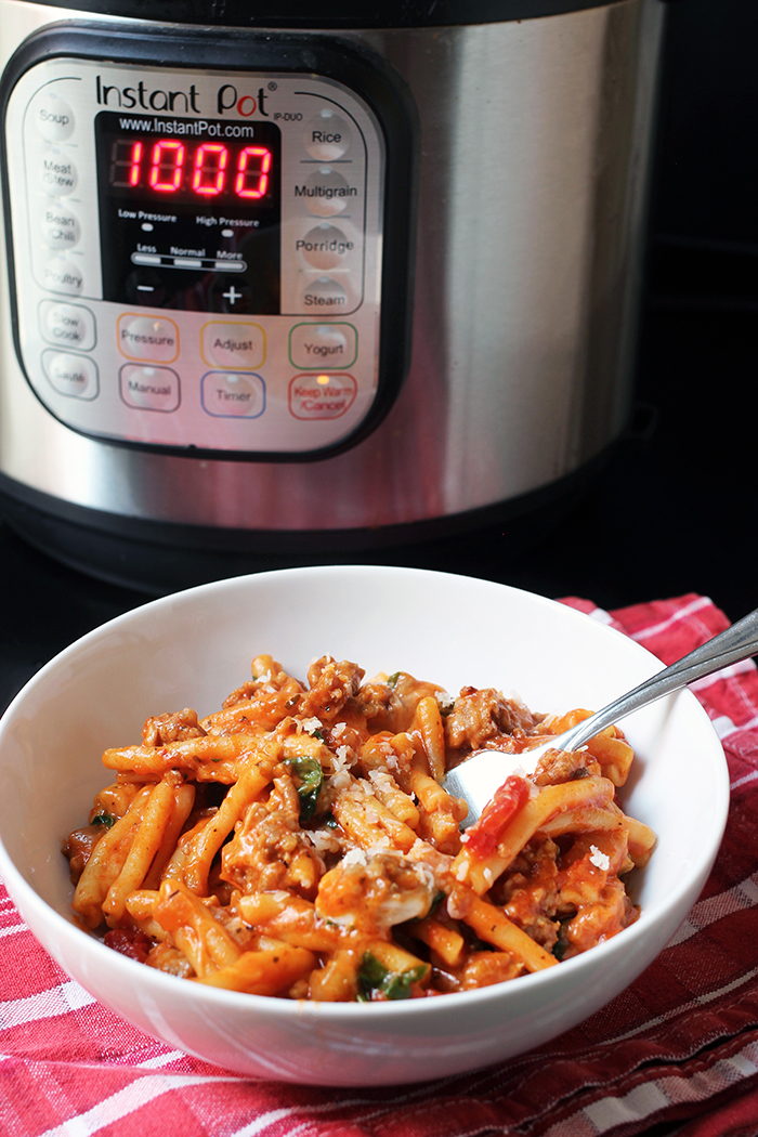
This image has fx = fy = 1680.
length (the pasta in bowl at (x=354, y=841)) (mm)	156
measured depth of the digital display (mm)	517
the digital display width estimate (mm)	64
